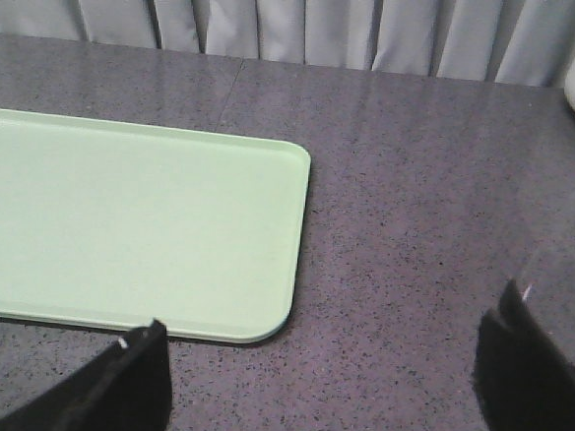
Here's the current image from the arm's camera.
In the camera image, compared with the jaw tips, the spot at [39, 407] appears lower.
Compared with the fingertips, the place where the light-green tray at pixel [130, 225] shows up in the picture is higher.
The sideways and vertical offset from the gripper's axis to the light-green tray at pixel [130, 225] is 159 millimeters to the left and 78 millimeters down.
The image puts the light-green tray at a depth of 421 millimeters.
